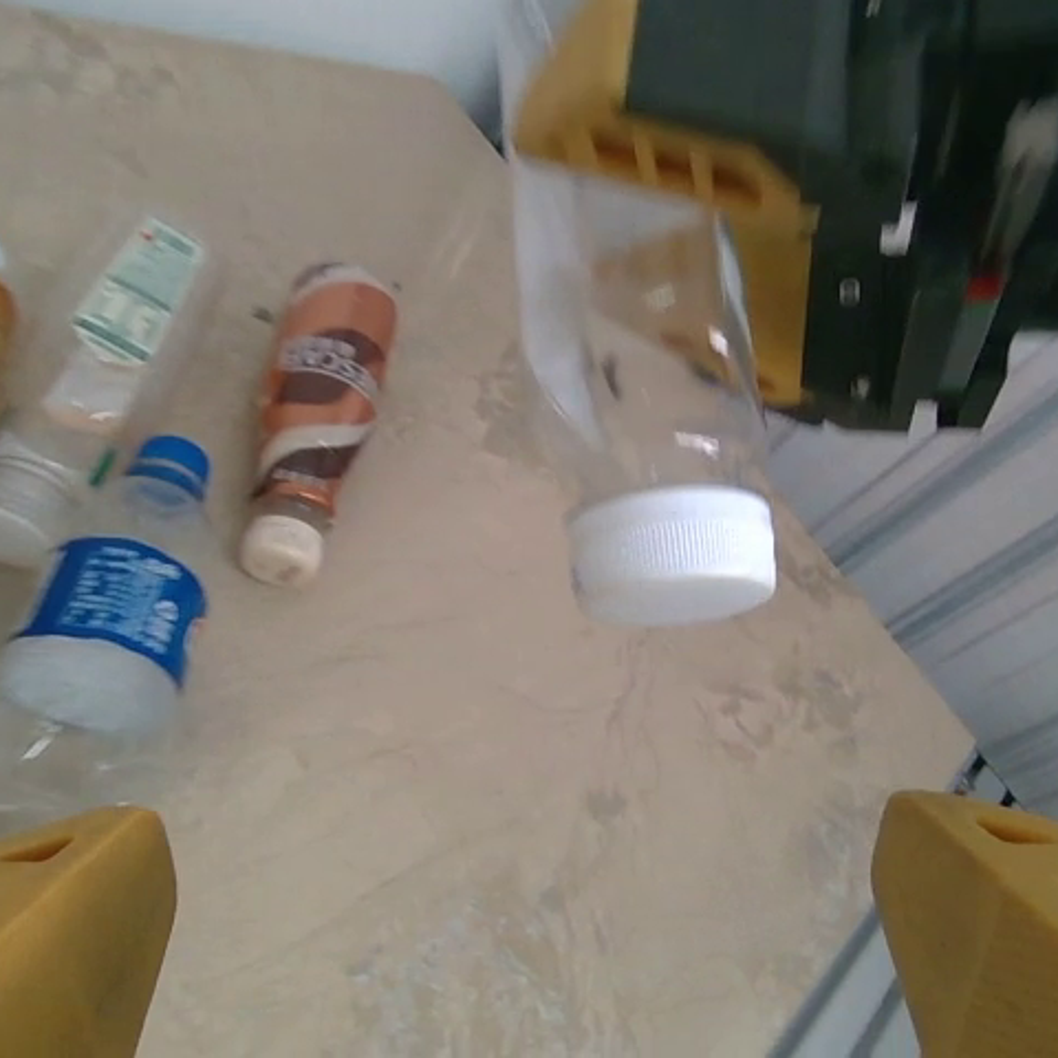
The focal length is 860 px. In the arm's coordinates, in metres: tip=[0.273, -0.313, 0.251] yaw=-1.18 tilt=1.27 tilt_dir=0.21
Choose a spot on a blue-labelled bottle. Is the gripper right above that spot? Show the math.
Blue-labelled bottle: at (100, 629)
Going straight down, the gripper lands: below the picture
Gap right in the picture ~ -0.049 m
Gap up in the picture ~ 0.120 m
Picture right, in the arm's axes = (cos(yaw), sin(yaw)) = (cos(-1.18), sin(-1.18)) = (0.381, -0.925)
Picture up, in the arm's axes = (-sin(yaw), cos(yaw)) = (0.925, 0.381)
Move = gap right * picture right + gap up * picture up = -0.049 * (0.381, -0.925) + 0.120 * (0.925, 0.381) = (0.092, 0.091) m
Goal = tip + move = (0.273, -0.313) + (0.092, 0.091) = (0.365, -0.222) m
Distance to move = sqrt(0.092**2 + 0.091**2) = 0.129 m
Lined up (within 0.02 m)? 0.129 >= 0.02, so no
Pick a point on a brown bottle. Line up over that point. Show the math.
Brown bottle: at (318, 411)
Going straight down, the gripper lands: below the picture
Gap right in the picture ~ -0.001 m
Gap up in the picture ~ 0.259 m
Picture right, in the arm's axes = (cos(yaw), sin(yaw)) = (cos(-1.18), sin(-1.18)) = (0.381, -0.925)
Picture up, in the arm's axes = (-sin(yaw), cos(yaw)) = (0.925, 0.381)
Move = gap right * picture right + gap up * picture up = -0.001 * (0.381, -0.925) + 0.259 * (0.925, 0.381) = (0.239, 0.100) m
Goal = tip + move = (0.273, -0.313) + (0.239, 0.100) = (0.512, -0.213) m
Distance to move = sqrt(0.239**2 + 0.100**2) = 0.259 m
Lined up already (within 0.02 m)? 0.259 >= 0.02, so no
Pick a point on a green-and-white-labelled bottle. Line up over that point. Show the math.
Green-and-white-labelled bottle: at (100, 364)
Going straight down, the gripper lands: below the picture
Gap right in the picture ~ -0.087 m
Gap up in the picture ~ 0.230 m
Picture right, in the arm's axes = (cos(yaw), sin(yaw)) = (cos(-1.18), sin(-1.18)) = (0.381, -0.925)
Picture up, in the arm's axes = (-sin(yaw), cos(yaw)) = (0.925, 0.381)
Move = gap right * picture right + gap up * picture up = -0.087 * (0.381, -0.925) + 0.230 * (0.925, 0.381) = (0.180, 0.168) m
Goal = tip + move = (0.273, -0.313) + (0.180, 0.168) = (0.453, -0.145) m
Distance to move = sqrt(0.180**2 + 0.168**2) = 0.246 m
Lined up already (within 0.02 m)? 0.246 >= 0.02, so no
